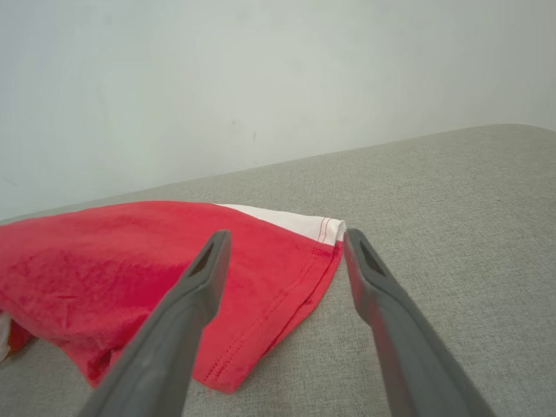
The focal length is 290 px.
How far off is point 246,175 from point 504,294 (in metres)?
0.32

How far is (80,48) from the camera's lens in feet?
1.65

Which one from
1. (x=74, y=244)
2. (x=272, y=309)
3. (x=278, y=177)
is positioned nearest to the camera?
(x=272, y=309)

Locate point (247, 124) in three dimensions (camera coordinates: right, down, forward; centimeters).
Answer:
(-5.6, -15.7, 55.0)

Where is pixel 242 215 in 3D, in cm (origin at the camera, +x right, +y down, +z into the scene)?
(-3.1, 0.6, 25.6)

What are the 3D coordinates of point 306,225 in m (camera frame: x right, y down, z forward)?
(0.024, 0.014, 0.234)

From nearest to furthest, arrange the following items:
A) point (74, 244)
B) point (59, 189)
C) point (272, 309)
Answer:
point (272, 309)
point (74, 244)
point (59, 189)

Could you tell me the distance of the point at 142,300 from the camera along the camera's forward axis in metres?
0.20

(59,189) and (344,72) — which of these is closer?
(344,72)

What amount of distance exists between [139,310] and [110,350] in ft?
0.10

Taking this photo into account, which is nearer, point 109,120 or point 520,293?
point 520,293

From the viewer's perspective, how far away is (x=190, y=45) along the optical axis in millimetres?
490

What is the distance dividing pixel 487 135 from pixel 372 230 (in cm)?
25.9

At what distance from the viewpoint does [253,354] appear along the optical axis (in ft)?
0.55

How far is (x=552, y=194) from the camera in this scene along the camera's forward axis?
229 mm

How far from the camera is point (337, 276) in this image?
0.21m

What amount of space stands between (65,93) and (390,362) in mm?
674

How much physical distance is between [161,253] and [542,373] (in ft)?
0.83

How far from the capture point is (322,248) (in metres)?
0.22

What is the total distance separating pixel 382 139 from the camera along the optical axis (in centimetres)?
54.1

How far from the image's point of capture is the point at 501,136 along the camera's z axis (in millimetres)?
351

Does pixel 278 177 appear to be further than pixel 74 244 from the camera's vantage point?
Yes

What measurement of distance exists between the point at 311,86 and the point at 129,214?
380 mm
